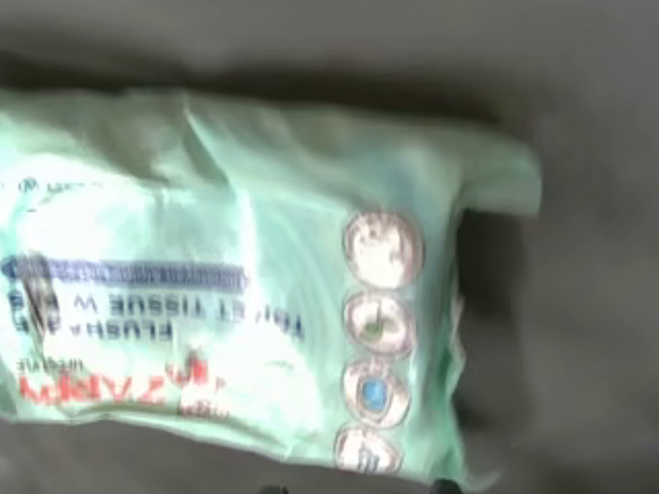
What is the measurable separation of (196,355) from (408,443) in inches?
1.77

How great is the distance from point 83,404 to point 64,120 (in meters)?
0.058

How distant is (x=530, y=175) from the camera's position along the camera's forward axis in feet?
0.407

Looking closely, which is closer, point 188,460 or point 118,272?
point 118,272

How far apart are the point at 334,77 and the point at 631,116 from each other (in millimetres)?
54

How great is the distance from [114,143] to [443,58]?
6.1 cm

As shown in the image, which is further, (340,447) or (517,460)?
(517,460)

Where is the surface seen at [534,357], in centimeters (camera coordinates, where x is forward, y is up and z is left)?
(14.3, -2.4, -4.4)

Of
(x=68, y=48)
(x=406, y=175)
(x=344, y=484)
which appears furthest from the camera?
(x=344, y=484)

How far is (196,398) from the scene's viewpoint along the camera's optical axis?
0.439 feet

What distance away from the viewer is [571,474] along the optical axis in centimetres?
15.3

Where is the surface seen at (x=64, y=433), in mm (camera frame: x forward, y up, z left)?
(180, -52, 73)

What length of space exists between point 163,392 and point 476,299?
6.8cm

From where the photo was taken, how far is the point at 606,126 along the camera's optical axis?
12.2 centimetres

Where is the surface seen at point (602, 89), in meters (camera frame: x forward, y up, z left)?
(0.120, 0.027, -0.048)

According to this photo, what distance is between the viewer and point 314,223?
0.380 feet

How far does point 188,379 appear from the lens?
13.3cm

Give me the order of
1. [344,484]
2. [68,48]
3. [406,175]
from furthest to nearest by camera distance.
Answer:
[344,484] → [68,48] → [406,175]

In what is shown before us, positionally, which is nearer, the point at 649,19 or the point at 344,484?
the point at 649,19

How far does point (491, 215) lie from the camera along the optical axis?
0.436 ft

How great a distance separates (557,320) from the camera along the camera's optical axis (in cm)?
13.9

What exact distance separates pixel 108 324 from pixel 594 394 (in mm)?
103

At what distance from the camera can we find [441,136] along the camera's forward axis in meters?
0.117
